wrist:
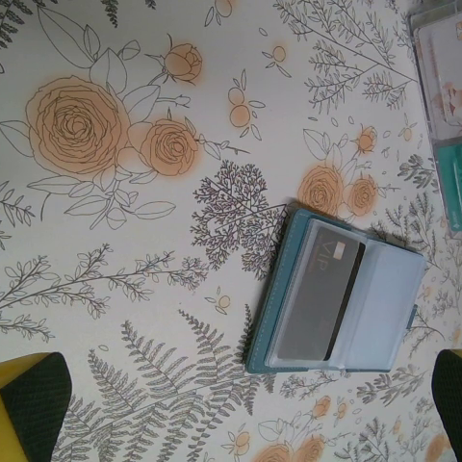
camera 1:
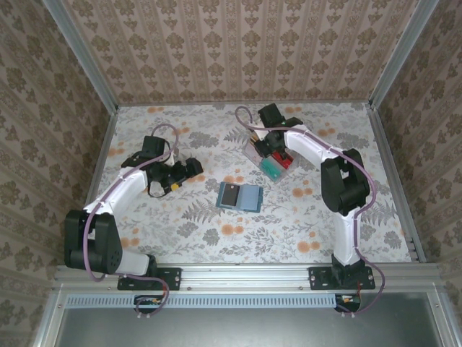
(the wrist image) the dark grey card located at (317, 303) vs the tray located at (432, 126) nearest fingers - the dark grey card
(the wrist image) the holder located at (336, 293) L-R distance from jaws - right by 6 cm
